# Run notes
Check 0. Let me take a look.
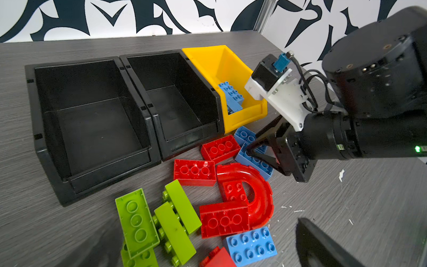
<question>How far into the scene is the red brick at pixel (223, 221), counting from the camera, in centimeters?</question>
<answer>24.2</answer>
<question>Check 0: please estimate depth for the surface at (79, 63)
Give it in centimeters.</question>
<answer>26.8</answer>
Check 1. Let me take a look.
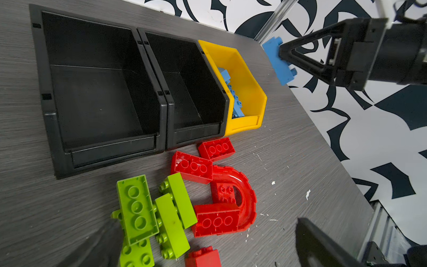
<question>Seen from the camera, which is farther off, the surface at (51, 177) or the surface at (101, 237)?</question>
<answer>surface at (51, 177)</answer>
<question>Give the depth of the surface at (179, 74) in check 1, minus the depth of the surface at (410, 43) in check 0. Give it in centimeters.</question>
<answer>25.7</answer>
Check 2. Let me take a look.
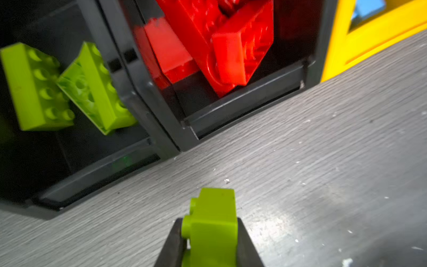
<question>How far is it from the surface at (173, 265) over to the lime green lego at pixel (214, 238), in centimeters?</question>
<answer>1.7</answer>
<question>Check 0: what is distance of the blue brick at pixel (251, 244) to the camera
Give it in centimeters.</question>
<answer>24.1</answer>
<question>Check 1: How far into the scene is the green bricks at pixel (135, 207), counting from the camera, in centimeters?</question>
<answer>20.2</answer>
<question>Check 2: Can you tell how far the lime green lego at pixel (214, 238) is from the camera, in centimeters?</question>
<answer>7.3</answer>
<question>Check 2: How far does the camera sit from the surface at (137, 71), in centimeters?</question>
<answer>9.1</answer>
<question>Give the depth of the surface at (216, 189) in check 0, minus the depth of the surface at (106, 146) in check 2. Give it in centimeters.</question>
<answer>12.6</answer>
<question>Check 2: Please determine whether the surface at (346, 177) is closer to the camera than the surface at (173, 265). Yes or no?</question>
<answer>no</answer>
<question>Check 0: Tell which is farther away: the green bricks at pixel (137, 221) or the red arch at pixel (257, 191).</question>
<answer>red arch</answer>
